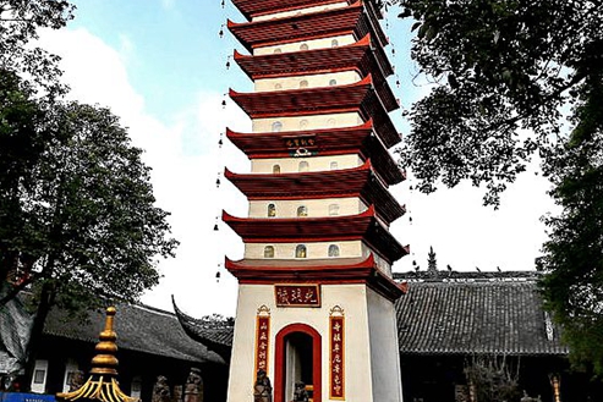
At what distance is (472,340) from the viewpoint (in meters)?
28.9

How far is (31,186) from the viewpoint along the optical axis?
2063 cm

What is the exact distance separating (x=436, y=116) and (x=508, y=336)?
20.8m

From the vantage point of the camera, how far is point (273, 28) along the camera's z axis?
926 inches

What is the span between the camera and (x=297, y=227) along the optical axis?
21.1 meters

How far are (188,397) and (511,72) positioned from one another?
12.1 meters

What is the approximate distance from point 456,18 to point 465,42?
0.31 m

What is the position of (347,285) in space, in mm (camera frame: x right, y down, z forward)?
(1423, 2438, 20460)

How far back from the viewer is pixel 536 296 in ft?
105

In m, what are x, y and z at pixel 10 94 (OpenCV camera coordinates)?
(-6.66, -2.49, 15.66)

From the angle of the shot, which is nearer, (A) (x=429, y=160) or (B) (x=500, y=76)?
(B) (x=500, y=76)

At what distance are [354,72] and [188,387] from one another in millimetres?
11085

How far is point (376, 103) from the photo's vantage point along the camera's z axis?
22.9m

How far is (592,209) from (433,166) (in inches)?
199

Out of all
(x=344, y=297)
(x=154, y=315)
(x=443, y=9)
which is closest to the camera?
(x=443, y=9)

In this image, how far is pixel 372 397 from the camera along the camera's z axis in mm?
19660

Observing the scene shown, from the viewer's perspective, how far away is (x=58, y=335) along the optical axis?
2618 cm

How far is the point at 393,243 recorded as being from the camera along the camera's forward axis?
76.3ft

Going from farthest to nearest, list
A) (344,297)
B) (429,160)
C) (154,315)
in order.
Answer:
(154,315)
(344,297)
(429,160)

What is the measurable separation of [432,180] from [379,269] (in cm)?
1161

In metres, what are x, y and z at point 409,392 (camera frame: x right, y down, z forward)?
(4.58, 7.93, 29.30)

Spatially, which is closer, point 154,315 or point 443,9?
point 443,9
